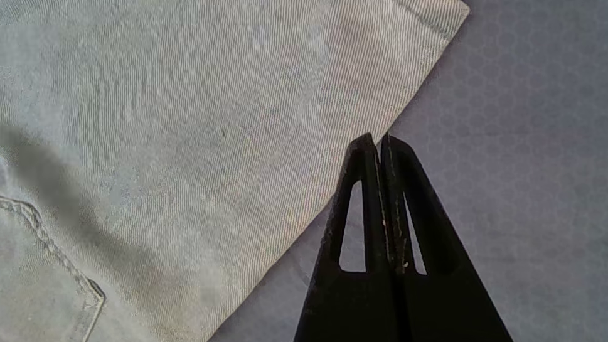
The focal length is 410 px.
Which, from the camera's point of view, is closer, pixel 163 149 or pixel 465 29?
pixel 465 29

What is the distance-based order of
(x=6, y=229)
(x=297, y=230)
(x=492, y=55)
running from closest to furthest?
(x=492, y=55), (x=297, y=230), (x=6, y=229)

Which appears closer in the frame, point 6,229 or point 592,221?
point 592,221

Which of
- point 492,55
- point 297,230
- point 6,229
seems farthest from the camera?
point 6,229

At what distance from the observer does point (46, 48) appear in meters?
0.239

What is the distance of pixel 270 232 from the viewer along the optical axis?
23.3cm

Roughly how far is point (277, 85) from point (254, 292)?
12.9 centimetres

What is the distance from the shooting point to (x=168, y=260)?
0.858 ft

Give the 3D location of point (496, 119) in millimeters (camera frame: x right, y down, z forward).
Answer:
(90, -24, 181)

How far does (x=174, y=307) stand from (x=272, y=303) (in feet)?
0.206

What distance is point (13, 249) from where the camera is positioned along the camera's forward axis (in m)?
0.294

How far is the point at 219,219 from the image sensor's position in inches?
9.50

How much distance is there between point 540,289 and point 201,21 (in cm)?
22.3

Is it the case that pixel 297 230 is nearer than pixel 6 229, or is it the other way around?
pixel 297 230

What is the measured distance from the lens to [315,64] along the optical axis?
0.660ft

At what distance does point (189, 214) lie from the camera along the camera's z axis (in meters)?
0.247

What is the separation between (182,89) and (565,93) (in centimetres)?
19.3

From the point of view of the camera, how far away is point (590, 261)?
0.182 m

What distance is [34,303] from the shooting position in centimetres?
30.9

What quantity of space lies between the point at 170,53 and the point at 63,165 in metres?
0.101

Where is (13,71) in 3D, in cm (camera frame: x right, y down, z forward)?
(-16.9, -5.8, 24.9)

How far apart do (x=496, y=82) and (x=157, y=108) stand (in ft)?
0.594

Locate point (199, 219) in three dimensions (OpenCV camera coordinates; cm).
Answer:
(-6.0, 2.8, 24.5)
